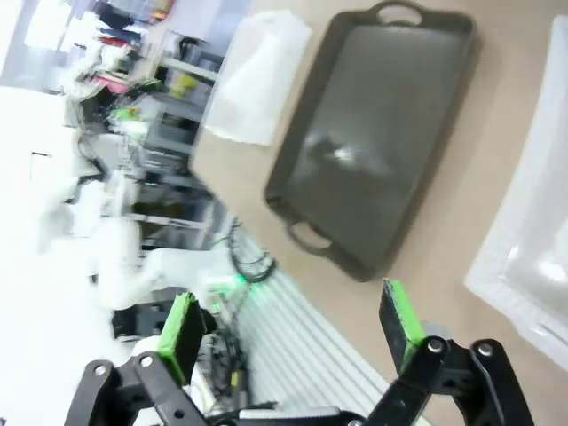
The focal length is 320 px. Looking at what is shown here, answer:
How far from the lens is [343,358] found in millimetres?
629

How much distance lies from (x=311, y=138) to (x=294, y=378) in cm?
56.4

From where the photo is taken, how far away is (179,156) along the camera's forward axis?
2.82 m

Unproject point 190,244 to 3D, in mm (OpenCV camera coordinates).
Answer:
(-943, 259, 3118)

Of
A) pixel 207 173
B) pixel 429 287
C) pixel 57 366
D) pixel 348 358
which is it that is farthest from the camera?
pixel 57 366

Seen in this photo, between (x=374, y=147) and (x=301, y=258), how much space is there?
22.0 centimetres

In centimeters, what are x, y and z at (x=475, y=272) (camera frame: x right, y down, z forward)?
(16.8, 4.8, 24.8)

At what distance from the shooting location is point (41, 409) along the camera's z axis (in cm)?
169.6

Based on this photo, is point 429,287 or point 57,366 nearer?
point 429,287

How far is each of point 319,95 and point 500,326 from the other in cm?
45.4

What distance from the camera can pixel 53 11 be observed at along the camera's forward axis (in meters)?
2.96

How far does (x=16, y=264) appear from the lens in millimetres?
2459

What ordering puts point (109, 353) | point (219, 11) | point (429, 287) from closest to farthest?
point (429, 287), point (109, 353), point (219, 11)

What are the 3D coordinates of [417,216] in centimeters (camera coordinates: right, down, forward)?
(16.6, -0.3, 37.9)

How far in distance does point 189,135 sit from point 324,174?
278.5cm

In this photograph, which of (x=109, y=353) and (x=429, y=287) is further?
(x=109, y=353)

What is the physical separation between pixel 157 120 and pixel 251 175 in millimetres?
2031

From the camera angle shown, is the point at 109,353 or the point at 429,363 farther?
the point at 109,353

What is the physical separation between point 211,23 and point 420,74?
4056mm

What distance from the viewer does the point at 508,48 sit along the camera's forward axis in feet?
0.94

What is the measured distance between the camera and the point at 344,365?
62.3 centimetres

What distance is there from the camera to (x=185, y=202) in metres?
3.16

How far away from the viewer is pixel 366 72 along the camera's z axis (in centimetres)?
46.2
